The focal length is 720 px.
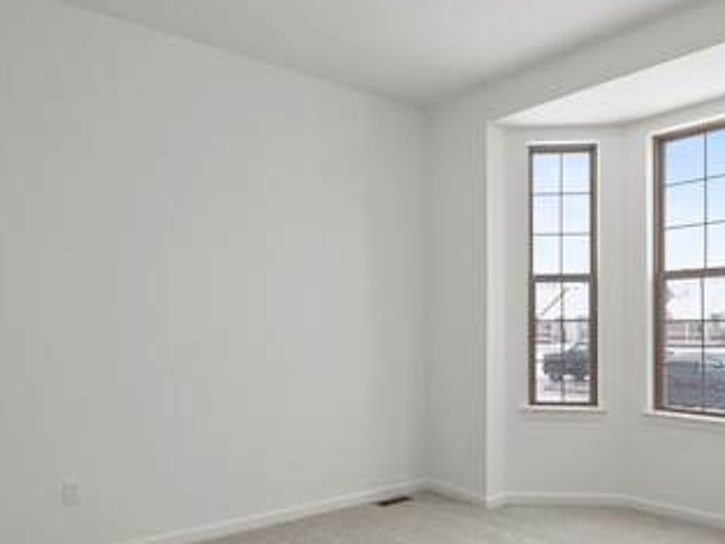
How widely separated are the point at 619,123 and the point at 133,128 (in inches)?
121

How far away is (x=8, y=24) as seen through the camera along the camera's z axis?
384 centimetres

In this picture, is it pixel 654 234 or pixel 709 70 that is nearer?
pixel 709 70

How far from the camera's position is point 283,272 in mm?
4698

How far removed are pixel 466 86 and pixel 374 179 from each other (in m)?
0.91

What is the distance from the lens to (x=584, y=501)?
4.69 m

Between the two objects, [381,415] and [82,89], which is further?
[381,415]

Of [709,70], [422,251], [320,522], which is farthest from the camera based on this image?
[422,251]

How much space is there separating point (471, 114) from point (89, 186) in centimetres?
254

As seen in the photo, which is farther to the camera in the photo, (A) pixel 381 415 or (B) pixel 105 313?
(A) pixel 381 415

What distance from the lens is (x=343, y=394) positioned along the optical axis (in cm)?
492

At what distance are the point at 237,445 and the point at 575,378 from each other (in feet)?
7.55

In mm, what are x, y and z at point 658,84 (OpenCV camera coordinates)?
(1727, -1086, 4037)

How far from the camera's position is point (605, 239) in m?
4.79

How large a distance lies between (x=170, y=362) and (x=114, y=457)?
579mm

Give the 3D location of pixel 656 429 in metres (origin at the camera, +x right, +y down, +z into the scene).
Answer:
(1.93, 1.03, 4.46)

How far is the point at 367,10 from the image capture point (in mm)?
3889

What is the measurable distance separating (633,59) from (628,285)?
1.54 m

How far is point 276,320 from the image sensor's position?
183 inches

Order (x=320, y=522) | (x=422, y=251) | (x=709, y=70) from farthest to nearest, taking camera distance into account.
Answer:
(x=422, y=251) > (x=320, y=522) > (x=709, y=70)

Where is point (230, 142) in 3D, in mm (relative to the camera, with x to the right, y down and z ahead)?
(-769, -775, 4525)

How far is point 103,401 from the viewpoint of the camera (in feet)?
13.1

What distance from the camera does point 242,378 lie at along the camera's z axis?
14.7 ft
